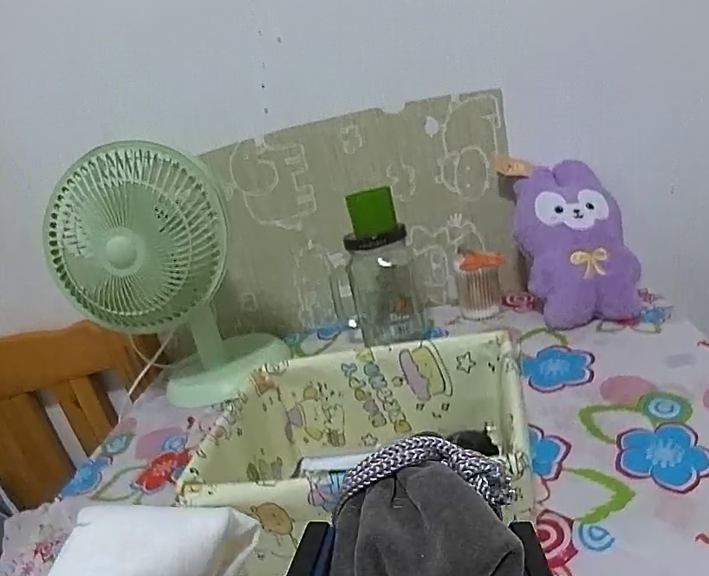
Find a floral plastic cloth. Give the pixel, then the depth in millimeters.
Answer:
[665,501], 283 millimeters

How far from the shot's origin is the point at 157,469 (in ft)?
1.606

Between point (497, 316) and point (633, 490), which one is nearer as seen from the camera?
point (633, 490)

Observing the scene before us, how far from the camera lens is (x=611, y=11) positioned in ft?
1.919

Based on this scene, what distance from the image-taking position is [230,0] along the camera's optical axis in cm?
63.8

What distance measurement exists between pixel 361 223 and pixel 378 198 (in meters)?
0.032

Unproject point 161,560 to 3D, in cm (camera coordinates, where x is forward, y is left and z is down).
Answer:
(12.4, 5.5, 7.0)

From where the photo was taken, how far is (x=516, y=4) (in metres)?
0.603

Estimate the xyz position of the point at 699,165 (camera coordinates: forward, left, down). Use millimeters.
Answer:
(627, -470, -200)

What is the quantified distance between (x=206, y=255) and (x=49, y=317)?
45.2 centimetres

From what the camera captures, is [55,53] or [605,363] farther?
[55,53]

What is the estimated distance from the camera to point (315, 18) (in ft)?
2.094

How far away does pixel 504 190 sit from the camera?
682 mm

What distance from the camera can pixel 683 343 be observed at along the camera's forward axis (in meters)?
0.472

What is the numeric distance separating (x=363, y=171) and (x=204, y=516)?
23.55 inches

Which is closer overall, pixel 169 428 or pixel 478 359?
pixel 478 359

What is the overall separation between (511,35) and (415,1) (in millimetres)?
129

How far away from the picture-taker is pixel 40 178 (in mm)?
732
